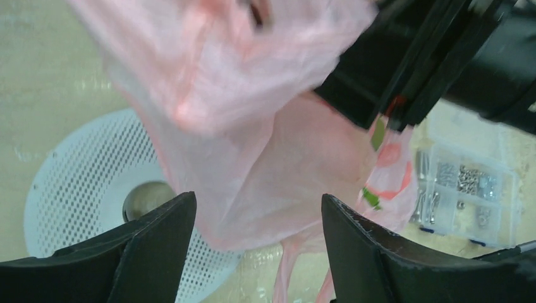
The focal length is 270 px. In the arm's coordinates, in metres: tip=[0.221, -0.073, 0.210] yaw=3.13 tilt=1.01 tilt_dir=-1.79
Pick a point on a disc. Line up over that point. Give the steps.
Disc: at (70, 189)
Going straight down, the gripper lands at: (213, 194)
Offset right in the picture ~ -0.132 m
Offset up in the picture ~ 0.004 m
Picture right, in the arm's axes = (cos(yaw), sin(yaw)) = (cos(3.13), sin(3.13)) = (-1.000, 0.012)
Picture up, in the arm's axes = (-sin(yaw), cos(yaw)) = (-0.012, -1.000)
Move = offset right * picture right + offset up * picture up = -0.132 * (-1.000, 0.012) + 0.004 * (-0.012, -1.000) = (0.132, -0.006) m
New position = tip + move = (0.221, -0.073) + (0.132, -0.006) = (0.353, -0.079) m
Distance to move = sqrt(0.132**2 + (-0.006)**2) = 0.132 m
Lined up to begin with (within 0.02 m)? 0.132 >= 0.02, so no
